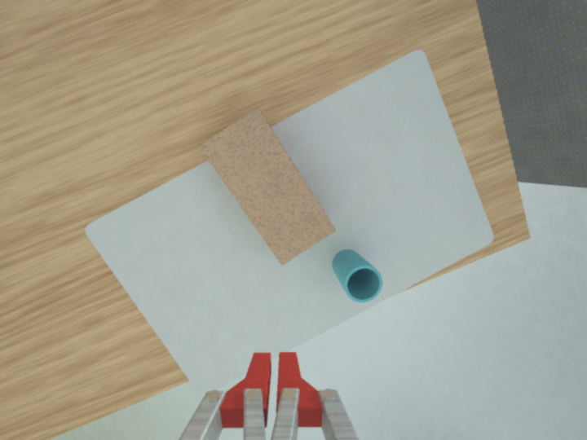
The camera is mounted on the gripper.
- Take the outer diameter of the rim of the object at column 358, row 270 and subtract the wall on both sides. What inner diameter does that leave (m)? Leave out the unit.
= 0.04
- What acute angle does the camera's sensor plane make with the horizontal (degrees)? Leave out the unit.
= 12
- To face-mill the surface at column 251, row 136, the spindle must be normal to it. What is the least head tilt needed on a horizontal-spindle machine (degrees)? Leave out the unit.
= 90
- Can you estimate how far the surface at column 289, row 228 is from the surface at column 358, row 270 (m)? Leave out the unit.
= 0.13
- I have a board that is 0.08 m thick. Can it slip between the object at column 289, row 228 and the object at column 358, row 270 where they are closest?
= no
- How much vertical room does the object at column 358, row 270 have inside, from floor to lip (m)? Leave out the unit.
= 0.07
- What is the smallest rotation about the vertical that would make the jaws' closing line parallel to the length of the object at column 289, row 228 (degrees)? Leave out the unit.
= 58
